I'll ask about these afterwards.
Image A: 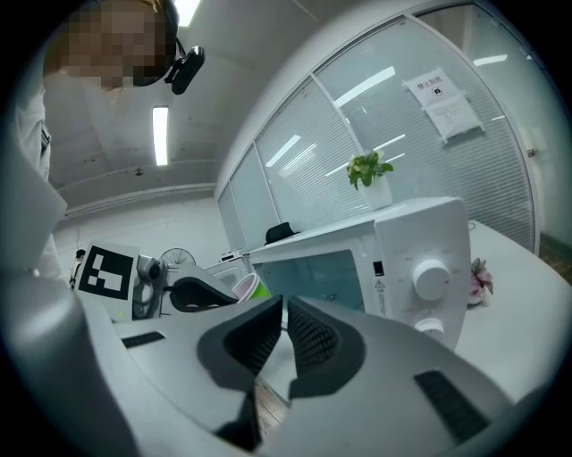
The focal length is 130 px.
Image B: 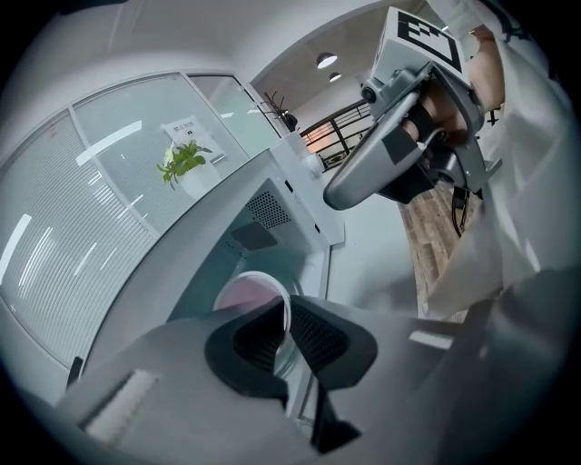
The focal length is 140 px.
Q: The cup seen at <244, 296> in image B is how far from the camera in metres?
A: ~0.12m
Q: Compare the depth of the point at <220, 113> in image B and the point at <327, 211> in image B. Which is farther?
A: the point at <220, 113> in image B
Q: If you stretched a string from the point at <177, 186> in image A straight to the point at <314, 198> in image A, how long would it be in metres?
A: ~3.03m
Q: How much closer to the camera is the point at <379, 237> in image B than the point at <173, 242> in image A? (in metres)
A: 2.19m
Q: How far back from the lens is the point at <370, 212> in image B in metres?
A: ~0.33m
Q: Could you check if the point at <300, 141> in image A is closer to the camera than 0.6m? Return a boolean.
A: false
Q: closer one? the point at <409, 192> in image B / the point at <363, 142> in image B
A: the point at <363, 142> in image B
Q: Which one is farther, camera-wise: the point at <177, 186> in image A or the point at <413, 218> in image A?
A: the point at <177, 186> in image A
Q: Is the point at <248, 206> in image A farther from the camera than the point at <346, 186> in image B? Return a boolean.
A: true
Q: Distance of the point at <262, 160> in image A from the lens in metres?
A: ~1.59m
